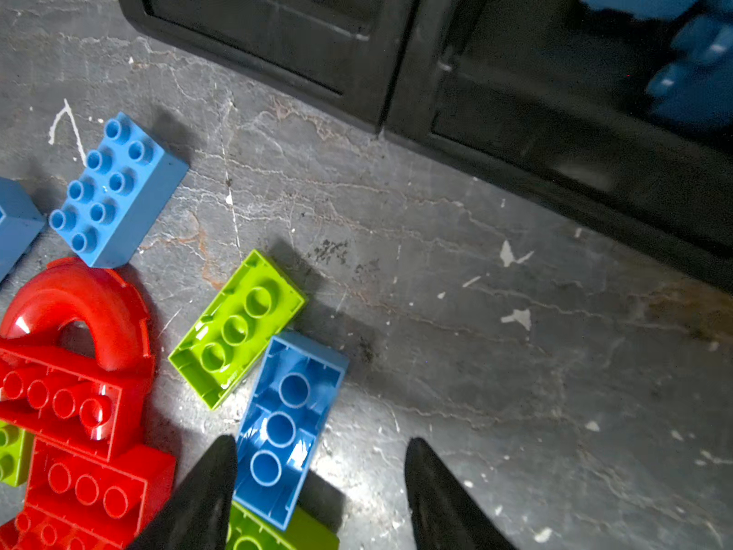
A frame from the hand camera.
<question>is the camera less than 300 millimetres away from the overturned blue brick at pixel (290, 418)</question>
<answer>yes</answer>
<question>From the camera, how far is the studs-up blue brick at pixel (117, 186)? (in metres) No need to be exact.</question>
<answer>0.13</answer>
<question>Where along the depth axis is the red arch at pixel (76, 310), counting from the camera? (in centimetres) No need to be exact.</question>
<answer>13</answer>
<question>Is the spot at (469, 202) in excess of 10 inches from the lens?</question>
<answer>no</answer>
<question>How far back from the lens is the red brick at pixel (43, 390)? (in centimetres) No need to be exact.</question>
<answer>13</answer>
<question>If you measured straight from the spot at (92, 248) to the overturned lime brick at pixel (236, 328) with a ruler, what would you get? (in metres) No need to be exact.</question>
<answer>0.08</answer>
